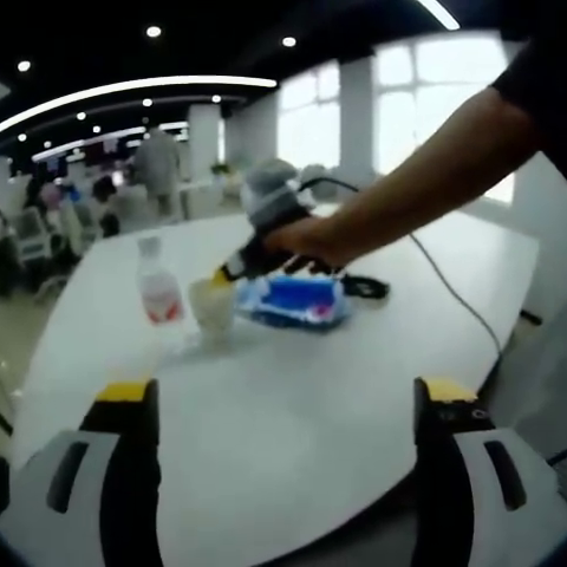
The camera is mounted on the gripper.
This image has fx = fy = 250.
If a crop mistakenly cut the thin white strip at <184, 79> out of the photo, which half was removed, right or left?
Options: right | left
left
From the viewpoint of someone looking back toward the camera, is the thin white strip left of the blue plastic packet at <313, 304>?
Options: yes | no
no
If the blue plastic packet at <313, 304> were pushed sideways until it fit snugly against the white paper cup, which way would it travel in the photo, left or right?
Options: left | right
left
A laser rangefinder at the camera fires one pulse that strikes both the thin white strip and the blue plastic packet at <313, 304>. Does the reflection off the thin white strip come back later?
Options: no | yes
yes
